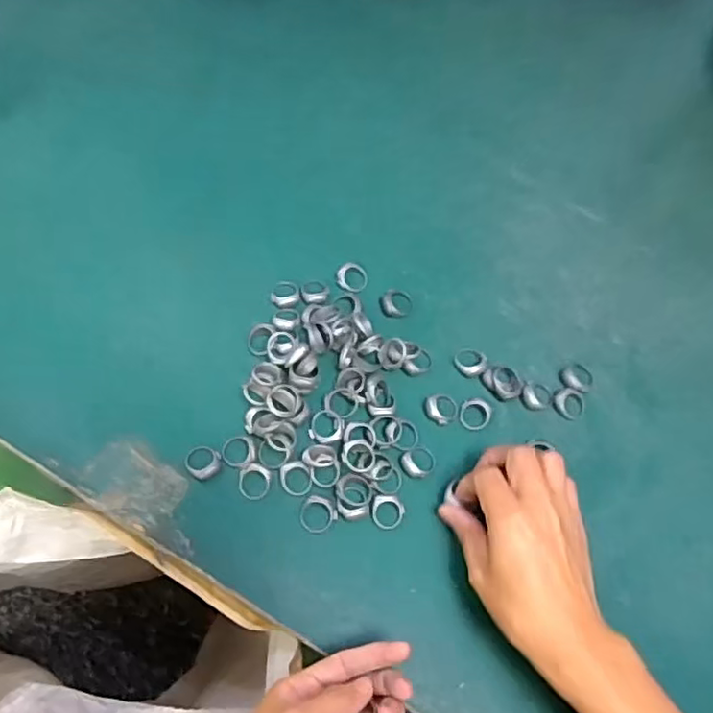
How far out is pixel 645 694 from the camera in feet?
1.098

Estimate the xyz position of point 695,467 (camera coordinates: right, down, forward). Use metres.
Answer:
(0.229, 0.082, 0.465)

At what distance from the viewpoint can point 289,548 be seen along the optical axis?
0.401 metres

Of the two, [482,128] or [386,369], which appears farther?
[482,128]

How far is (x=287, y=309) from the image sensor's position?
0.483 metres

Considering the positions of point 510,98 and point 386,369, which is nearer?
point 386,369

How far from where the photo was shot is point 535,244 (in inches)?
21.64

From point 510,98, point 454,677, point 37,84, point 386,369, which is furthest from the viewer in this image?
point 510,98

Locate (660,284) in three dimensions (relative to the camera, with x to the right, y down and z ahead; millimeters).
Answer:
(234, -50, 545)

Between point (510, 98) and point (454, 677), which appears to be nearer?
point (454, 677)

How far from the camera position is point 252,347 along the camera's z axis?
0.469 m

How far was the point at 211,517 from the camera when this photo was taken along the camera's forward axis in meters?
0.404

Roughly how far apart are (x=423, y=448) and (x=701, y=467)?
0.631 feet

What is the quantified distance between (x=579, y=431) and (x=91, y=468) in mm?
344

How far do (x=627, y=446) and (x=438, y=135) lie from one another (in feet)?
1.017

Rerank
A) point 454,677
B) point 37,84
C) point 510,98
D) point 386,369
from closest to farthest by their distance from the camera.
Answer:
point 454,677
point 386,369
point 37,84
point 510,98

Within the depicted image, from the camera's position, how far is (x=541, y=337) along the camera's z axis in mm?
507

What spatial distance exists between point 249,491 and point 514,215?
32.1 cm

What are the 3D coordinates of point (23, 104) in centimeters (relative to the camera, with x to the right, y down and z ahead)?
(-29.3, -21.6, 54.3)

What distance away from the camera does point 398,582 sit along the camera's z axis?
1.303 feet

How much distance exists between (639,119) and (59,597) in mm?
979

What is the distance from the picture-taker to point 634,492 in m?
0.447

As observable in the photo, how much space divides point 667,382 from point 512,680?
0.815 feet
